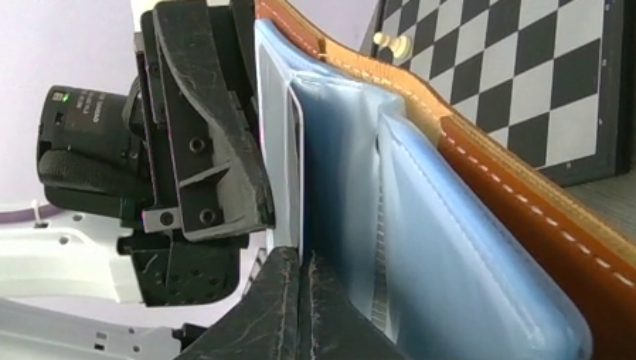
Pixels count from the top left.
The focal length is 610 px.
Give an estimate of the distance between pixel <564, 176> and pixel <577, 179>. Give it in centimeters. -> I'd say 1cm.
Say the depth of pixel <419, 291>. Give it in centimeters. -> Approximately 10cm.
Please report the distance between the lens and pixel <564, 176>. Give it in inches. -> About 14in.
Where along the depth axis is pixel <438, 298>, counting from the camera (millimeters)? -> 98mm, roughly.
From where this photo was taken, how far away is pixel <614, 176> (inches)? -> Its depth is about 13in.
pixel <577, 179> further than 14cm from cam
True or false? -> true
